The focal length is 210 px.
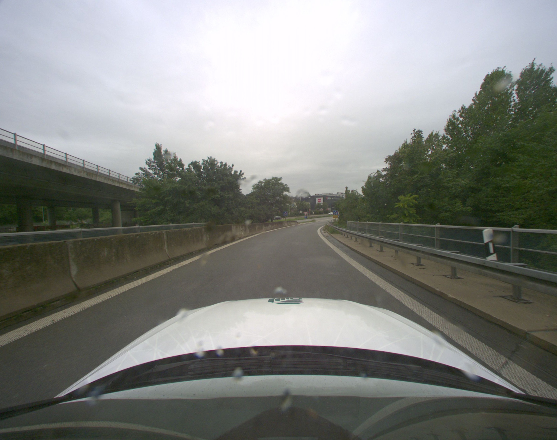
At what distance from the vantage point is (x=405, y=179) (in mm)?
16606

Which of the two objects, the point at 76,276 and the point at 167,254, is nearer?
the point at 76,276

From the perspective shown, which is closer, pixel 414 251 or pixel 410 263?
pixel 414 251

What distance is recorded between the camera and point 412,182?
13471 millimetres

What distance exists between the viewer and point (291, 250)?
9956mm

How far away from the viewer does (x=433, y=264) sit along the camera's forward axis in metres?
6.00

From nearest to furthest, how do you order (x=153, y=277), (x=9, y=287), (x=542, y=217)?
(x=9, y=287)
(x=153, y=277)
(x=542, y=217)

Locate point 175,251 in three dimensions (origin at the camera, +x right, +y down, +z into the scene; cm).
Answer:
(-385, 115, 750)

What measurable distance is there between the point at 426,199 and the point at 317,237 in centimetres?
781

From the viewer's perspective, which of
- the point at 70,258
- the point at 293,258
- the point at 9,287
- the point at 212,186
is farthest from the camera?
the point at 212,186

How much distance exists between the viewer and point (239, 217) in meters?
20.0

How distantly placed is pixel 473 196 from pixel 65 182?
39.0 metres

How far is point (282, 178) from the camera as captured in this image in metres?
40.6

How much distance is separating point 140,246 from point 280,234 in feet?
45.2

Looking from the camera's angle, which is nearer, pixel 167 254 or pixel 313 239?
pixel 167 254

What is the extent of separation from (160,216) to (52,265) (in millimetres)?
15661

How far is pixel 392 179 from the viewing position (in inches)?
622

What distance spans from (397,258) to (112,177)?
116 feet

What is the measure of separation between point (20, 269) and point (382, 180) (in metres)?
17.2

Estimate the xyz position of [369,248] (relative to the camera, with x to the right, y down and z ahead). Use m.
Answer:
(3.96, 1.34, 9.42)

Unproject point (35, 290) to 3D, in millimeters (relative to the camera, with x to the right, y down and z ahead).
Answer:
(-4025, 1154, 3398)

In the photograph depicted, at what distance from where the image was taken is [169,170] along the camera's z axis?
15751 millimetres

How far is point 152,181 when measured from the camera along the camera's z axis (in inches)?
716
